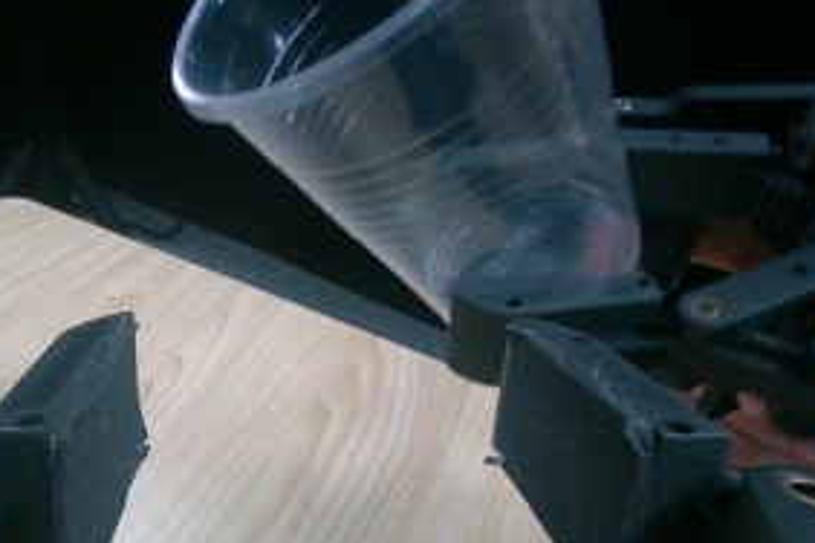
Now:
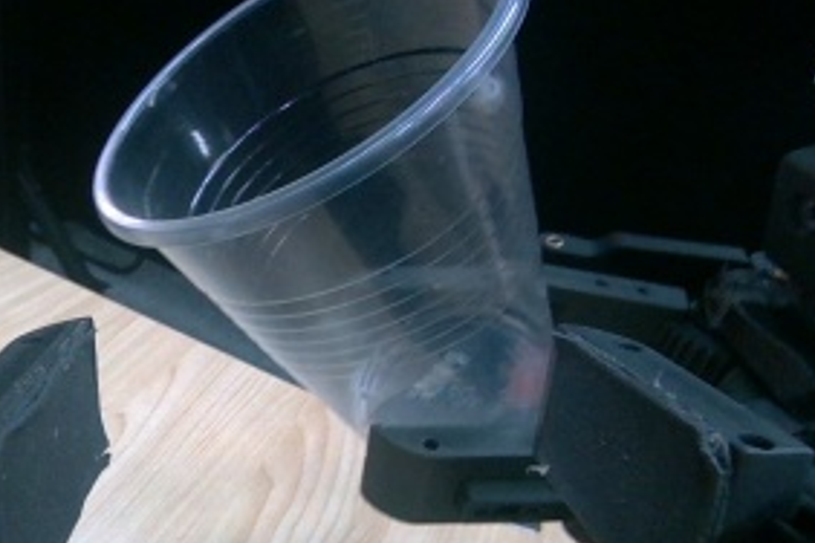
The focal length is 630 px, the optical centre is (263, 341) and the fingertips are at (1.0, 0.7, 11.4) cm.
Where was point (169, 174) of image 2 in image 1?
[241, 58]
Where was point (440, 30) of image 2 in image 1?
out of view
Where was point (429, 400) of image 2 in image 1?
[506, 263]
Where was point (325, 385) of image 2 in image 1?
[398, 254]
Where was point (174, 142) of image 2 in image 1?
[243, 32]
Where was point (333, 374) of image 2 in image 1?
[407, 241]
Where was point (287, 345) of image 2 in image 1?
[360, 214]
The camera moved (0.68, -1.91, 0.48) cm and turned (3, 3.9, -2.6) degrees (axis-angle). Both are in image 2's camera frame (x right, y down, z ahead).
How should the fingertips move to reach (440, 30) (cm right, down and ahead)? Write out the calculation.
Same point in image 1: out of view, so can't triangulate
Estimated depth ≈ 10.9 cm
Right of the camera = (x − centre x) × depth ÷ focal length = (440 − 263) × 10.9 ÷ 630 = 3.1 cm
Down from the camera = (y − centre y) × depth ÷ focal length = (30 − 341) × 10.9 ÷ 630 = -5.4 cm
Offset = (right, down, depth) − fingertips = (3.1, -5.4, 10.9) − (1.0, 0.7, 11.4) = (2.1, -6.1, -0.5) cm
Between the fingers? no
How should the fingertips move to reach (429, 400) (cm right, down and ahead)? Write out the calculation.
Same point in image 1: (506, 263)
Lens distortion: small
Without the rotation = (506, 263) rotated by (-3, -3.9, 2.6) degrees = (459, 308)
Parallax in y = 308 − 400 = -92 px
Pixels from centre = 308 − 341 = -33 px
Depth = (focal length × move down − pixels from centre × move ahead) ÷ parallax = (630 × (-1.91) − (-33) × 0.48) ÷ (-92) = (-1203.3 − (-15.84)) ÷ (-92) = -1187.46 ÷ (-92) = 12.9 cm
Right of the camera = (x − centre x) × depth ÷ focal length = (429 − 263) × 12.9 ÷ 630 = 3.4 cm
Down from the camera = (y − centre y) × depth ÷ focal length = (400 − 341) × 12.9 ÷ 630 = 1.2 cm
Offset = (right, down, depth) − fingertips = (3.4, 1.2, 12.9) − (1.0, 0.7, 11.4) = (2.4, 0.5, 1.5) cm
Between the fingers? maybe
